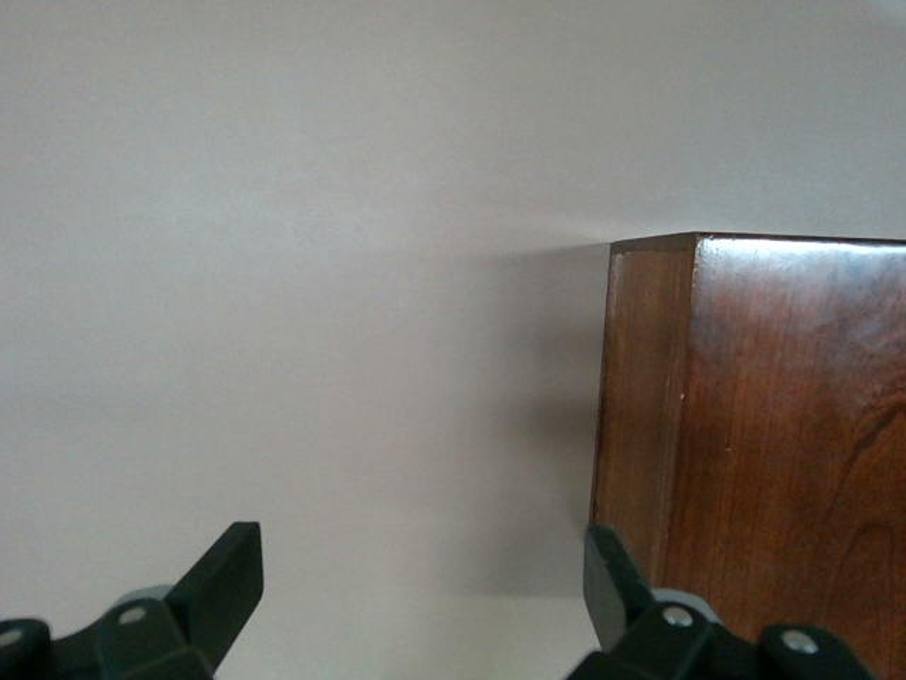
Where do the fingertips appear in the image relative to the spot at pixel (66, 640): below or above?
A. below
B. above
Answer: B.
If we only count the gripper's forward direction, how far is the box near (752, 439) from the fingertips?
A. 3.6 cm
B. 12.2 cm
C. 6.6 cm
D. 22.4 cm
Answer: D.
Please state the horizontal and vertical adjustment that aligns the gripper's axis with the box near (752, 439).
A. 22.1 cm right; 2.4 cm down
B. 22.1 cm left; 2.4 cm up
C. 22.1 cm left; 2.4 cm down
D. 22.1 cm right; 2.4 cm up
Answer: A.
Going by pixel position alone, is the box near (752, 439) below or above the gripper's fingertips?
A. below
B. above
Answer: B.
